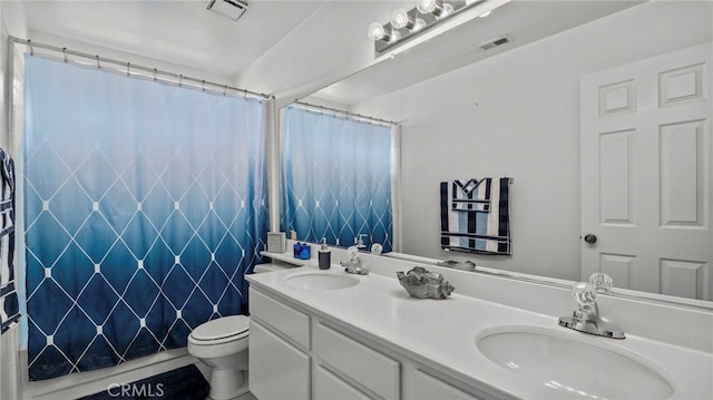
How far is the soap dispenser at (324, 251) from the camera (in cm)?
189.6
